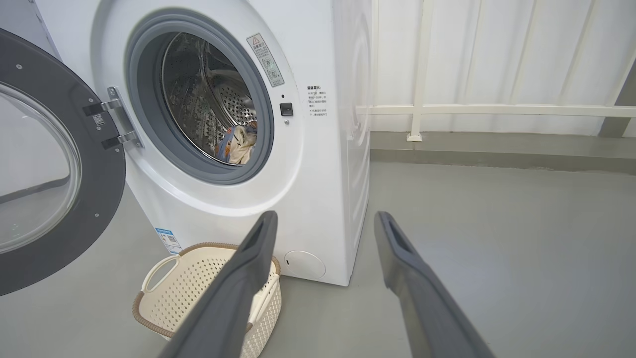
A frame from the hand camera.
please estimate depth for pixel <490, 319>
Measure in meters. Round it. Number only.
0.49
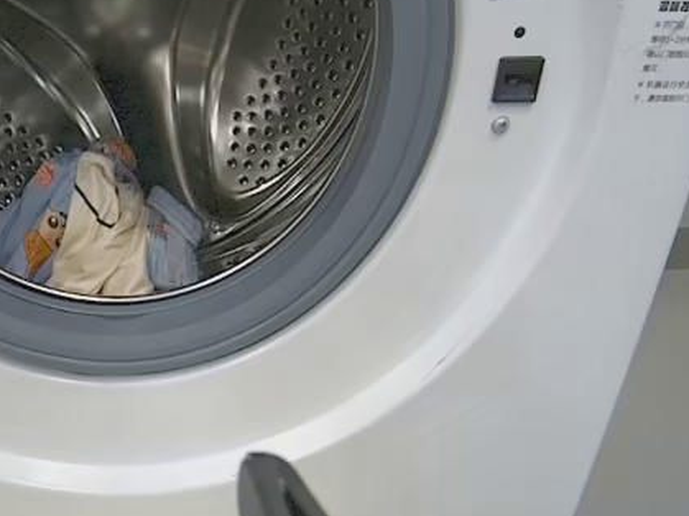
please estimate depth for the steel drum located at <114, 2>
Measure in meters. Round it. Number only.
0.66
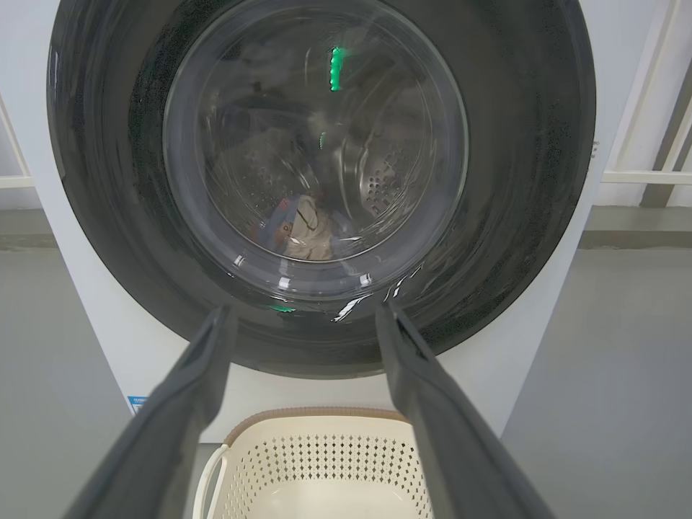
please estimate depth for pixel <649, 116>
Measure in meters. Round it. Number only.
1.17
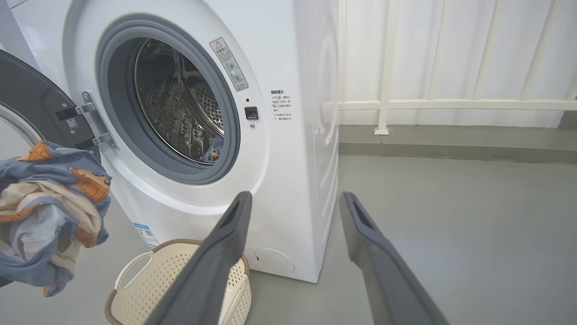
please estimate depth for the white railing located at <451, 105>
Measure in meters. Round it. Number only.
0.97
